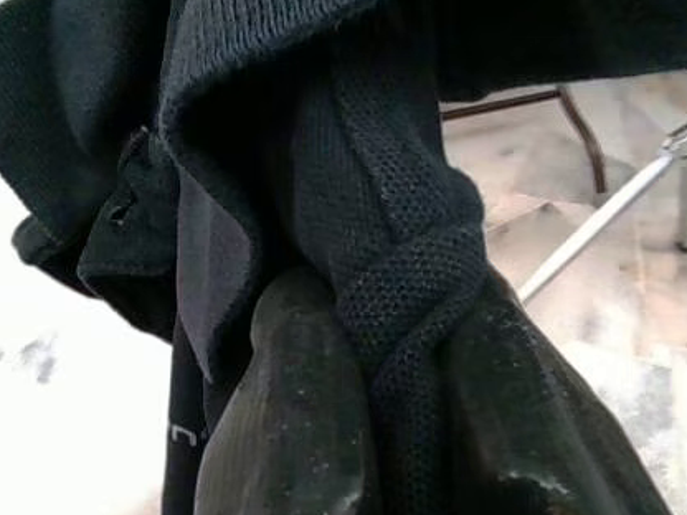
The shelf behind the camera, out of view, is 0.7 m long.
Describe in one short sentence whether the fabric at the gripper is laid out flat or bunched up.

The fabric is bunched up and hanging in loose folds.

I need to know which of the cloth at pixel [403, 263] and point [552, 223] is farther from the camera. Answer in JSON.

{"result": "point [552, 223]"}

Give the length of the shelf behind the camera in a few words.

0.7 m

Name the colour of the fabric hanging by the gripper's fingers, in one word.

Black

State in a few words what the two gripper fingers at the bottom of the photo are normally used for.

Grasping and holding objects

I need to know if point [0, 466] is closer than 0.5 m to the camera. Answer in JSON.

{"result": false}

